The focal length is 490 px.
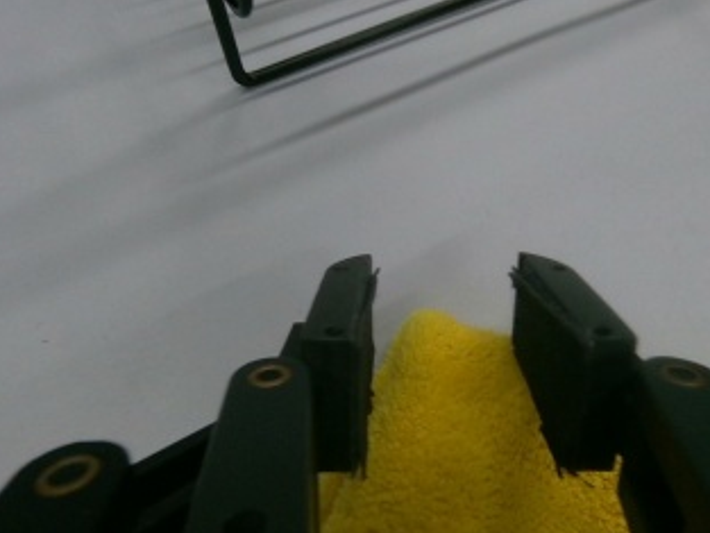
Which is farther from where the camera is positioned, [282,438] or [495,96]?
[495,96]

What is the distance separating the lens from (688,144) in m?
0.153

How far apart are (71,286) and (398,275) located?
8.3 cm

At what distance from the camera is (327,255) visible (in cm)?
13.3

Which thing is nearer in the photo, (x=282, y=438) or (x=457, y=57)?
(x=282, y=438)

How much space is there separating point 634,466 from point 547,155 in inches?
4.19

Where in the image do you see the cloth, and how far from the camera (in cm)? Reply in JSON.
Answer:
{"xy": [454, 450], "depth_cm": 9.0}

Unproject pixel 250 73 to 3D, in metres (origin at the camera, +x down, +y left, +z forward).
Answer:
(-0.061, 0.032, 0.157)

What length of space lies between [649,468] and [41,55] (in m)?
0.194

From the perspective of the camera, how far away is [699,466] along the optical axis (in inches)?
1.96

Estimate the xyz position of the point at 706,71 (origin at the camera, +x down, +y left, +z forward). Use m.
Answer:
(-0.071, -0.127, 0.168)

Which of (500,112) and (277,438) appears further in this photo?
(500,112)

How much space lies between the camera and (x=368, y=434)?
0.300 feet

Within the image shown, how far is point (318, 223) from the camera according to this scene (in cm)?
13.7

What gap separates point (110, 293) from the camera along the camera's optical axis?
12.7 cm

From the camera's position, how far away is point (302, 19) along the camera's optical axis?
0.564 feet

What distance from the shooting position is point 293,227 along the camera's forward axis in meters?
0.136

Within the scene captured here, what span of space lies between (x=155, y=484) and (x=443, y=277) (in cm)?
8.7
